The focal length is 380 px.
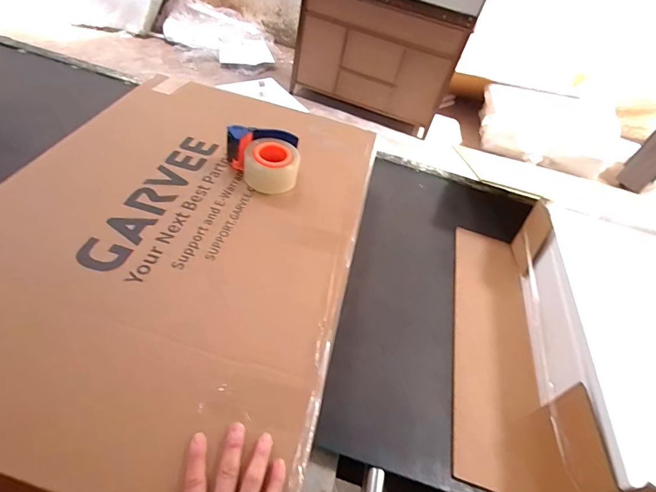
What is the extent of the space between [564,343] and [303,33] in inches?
92.22

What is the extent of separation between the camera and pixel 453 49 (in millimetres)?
2262

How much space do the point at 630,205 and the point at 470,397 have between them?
52.09 inches

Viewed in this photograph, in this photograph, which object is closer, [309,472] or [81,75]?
[309,472]

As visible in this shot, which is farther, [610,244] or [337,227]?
[610,244]

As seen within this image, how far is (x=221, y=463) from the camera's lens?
1.367 feet

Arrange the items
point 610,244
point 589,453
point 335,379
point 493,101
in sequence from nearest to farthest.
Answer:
point 589,453
point 335,379
point 610,244
point 493,101

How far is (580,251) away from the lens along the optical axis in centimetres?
83.1

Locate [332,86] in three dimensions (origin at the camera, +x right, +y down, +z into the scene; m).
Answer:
(0.019, -1.155, 2.710)

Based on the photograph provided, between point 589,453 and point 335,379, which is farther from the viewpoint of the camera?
point 335,379

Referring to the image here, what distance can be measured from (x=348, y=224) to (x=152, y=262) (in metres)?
0.334

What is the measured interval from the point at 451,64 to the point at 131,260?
7.769 feet

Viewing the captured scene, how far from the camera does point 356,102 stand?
2734 millimetres

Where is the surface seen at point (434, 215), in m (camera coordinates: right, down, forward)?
(0.280, -0.085, 1.038)

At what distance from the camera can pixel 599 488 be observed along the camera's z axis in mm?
540

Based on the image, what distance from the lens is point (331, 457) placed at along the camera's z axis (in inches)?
25.12

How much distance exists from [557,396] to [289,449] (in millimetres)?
474

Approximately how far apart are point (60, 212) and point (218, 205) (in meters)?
0.371

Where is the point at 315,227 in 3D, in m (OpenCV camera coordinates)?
(-0.024, -0.035, 0.673)

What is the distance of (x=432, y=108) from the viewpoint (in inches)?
99.82

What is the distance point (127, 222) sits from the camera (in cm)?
60.4

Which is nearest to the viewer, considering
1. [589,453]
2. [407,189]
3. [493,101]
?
[589,453]

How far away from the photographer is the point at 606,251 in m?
0.850
